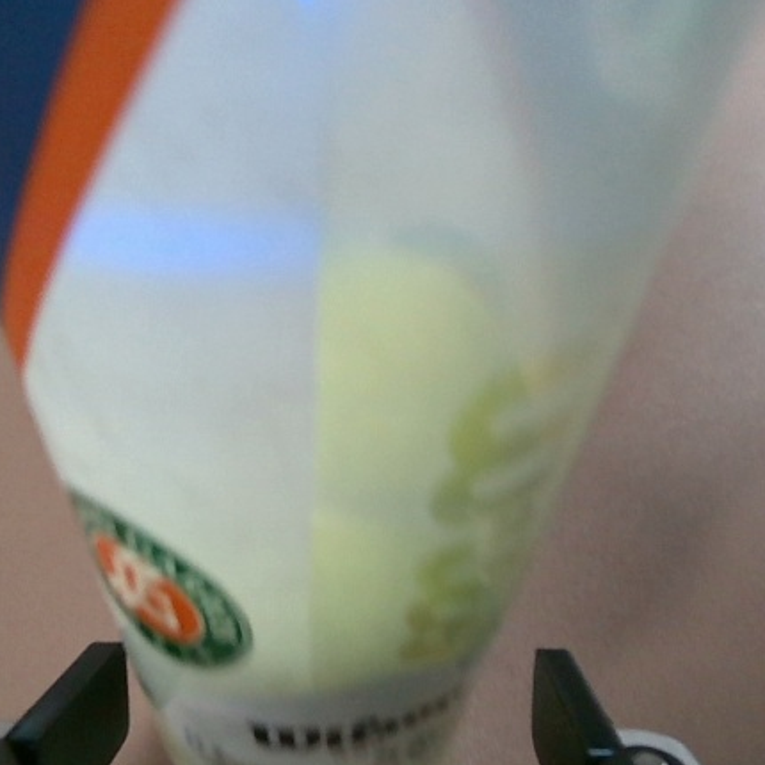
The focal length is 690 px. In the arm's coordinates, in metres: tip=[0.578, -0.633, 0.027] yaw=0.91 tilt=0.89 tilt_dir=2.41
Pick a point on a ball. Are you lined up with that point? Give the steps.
Ball: pixel (397, 461)
Spot straight below the gripper: (329, 740)
Gap right in the image ≈ 0.005 m
Gap up in the image ≈ -0.021 m, ignoring height (the point only appears above the landing spot because of the viewpoint)
Image right, in the arm's axes = (cos(yaw), sin(yaw)) = (cos(0.91), sin(0.91)) = (0.614, 0.790)
Image up, in the arm's axes = (-sin(yaw), cos(yaw)) = (-0.790, 0.614)
Move = gap right × image right + gap up × image up = 0.005 × (0.614, 0.790) + (-0.021) × (-0.790, 0.614) = (0.020, -0.009) m
New position = tip + move = (0.578, -0.633) + (0.020, -0.009) = (0.598, -0.642) m
Length of the move = √(0.020² + (-0.009)²) = 0.022 m
Lined up (within 0.02 m)? 0.022 ≥ 0.02, so no
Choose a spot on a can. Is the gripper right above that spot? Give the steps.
Can: pixel (246, 354)
Spot straight below the gripper: (329, 740)
Gap right in the image ≈ -0.010 m
Gap up in the image ≈ -0.021 m, ignoring height (the point only appears above the landing spot because of the viewpoint)
Image right, in the arm's axes = (cos(yaw), sin(yaw)) = (cos(0.91), sin(0.91)) = (0.614, 0.790)
Image up, in the arm's axes = (-sin(yaw), cos(yaw)) = (-0.790, 0.614)
Move = gap right × image right + gap up × image up = -0.010 × (0.614, 0.790) + (-0.021) × (-0.790, 0.614) = (0.010, -0.021) m
New position = tip + move = (0.578, -0.633) + (0.010, -0.021) = (0.588, -0.654) m
Length of the move = √(0.010² + (-0.021)²) = 0.023 m
Lined up (within 0.02 m)? 0.023 ≥ 0.02, so no
